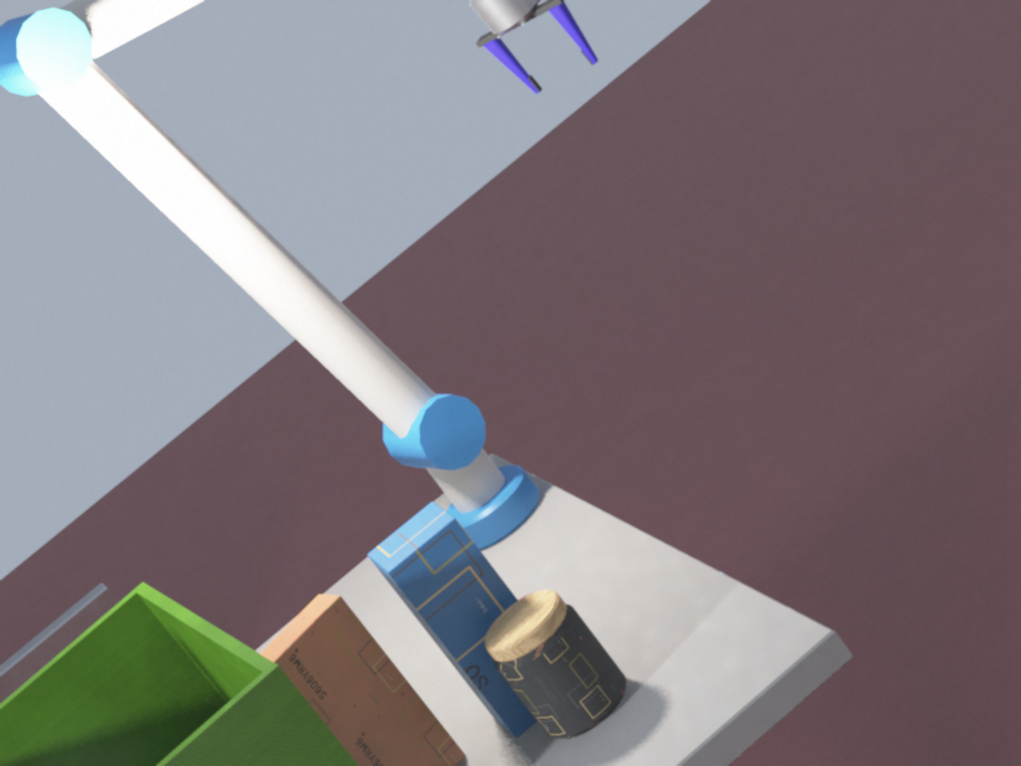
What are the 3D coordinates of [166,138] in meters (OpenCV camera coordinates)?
(-0.314, -0.223, 2.846)

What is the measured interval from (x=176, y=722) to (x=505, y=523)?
1.249 feet

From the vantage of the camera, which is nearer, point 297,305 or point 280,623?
point 297,305

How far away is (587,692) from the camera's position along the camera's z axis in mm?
2531

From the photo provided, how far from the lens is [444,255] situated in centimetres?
710.0

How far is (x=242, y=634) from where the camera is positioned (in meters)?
5.886

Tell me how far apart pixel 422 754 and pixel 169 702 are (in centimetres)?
30.3

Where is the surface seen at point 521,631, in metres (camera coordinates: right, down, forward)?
(0.009, 0.201, 2.522)

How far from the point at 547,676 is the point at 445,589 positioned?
12.0cm

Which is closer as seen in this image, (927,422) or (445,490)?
(445,490)

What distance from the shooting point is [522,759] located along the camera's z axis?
2578 millimetres

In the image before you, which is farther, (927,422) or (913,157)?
(913,157)

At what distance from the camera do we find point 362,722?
8.527ft

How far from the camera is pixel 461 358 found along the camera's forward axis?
6434 millimetres

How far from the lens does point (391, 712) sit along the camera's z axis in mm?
2613

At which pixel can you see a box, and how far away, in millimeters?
[454,602], 2580 millimeters

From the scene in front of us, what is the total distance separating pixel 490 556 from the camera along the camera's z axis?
2983 mm

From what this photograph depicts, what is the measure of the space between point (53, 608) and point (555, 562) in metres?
3.991
